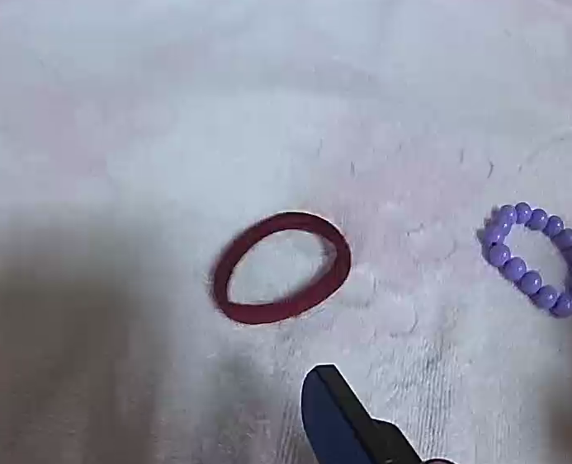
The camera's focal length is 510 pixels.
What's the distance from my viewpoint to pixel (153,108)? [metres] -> Roughly 0.248 metres.
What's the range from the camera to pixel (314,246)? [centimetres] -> Roughly 20.0 centimetres.
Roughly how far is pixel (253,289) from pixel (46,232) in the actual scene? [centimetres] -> Roughly 8.8 centimetres.
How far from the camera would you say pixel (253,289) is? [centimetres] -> Roughly 18.5 centimetres.
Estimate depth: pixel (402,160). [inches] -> Roughly 9.3 inches.
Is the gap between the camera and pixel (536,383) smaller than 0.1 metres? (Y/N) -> N.
